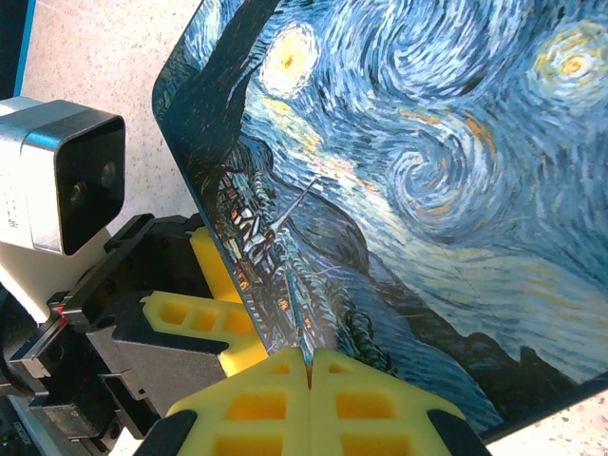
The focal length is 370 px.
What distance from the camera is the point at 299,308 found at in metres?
0.11

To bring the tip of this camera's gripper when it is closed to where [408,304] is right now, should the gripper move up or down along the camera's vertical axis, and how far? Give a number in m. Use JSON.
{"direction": "up", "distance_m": 0.018}

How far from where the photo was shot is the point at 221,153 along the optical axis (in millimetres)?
132

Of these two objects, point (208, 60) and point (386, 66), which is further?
point (208, 60)

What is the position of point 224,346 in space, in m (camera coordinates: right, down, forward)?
(-0.026, 0.037, 0.119)

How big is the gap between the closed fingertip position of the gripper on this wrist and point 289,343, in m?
0.02

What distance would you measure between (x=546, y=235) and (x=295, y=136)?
0.232ft

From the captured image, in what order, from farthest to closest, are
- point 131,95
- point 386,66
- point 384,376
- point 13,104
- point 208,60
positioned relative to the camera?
point 131,95 > point 208,60 > point 13,104 > point 386,66 > point 384,376

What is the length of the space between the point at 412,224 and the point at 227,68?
91 millimetres

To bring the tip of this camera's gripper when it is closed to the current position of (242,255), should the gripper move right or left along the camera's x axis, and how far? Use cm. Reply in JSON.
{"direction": "left", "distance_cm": 2.2}

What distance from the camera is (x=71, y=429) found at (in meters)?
0.13

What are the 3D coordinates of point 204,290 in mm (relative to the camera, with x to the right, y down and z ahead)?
(-50, 29, 183)

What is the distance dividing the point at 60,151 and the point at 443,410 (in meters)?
0.12

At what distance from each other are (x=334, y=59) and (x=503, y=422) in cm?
9.8

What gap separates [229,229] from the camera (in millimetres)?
127

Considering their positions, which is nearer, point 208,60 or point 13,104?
point 13,104

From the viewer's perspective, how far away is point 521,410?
2.84 inches

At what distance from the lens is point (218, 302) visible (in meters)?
0.14

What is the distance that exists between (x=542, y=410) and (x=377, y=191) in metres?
0.06

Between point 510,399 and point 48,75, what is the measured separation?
0.58m

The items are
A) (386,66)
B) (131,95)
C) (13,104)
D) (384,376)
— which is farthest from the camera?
(131,95)

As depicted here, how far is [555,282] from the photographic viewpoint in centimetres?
7.0

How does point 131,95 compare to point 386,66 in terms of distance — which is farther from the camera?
point 131,95

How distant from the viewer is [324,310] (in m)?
0.10

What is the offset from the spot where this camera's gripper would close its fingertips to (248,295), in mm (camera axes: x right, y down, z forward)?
(-20, -14, 26)

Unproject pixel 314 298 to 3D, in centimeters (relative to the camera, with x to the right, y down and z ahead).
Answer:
(0.3, 1.9, 10.4)

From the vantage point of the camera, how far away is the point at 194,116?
14.4 cm
